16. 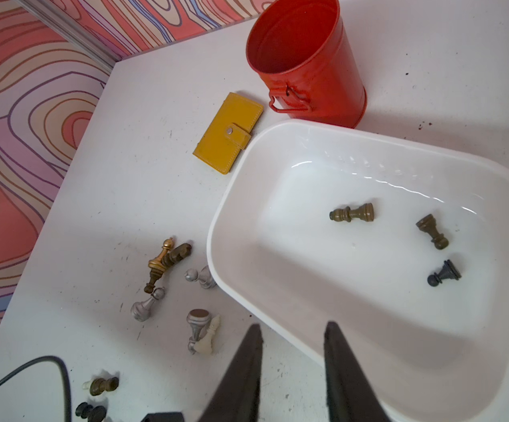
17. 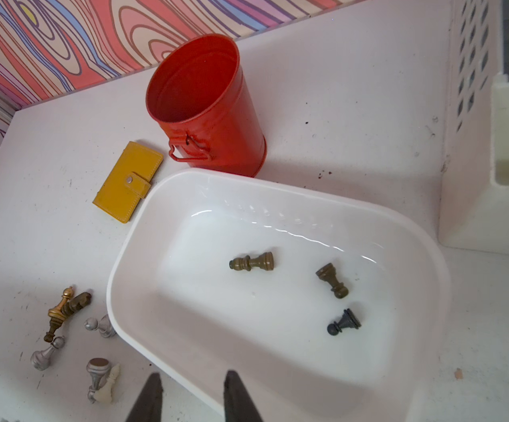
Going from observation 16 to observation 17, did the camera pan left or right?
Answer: right
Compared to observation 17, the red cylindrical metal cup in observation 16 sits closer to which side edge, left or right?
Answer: right
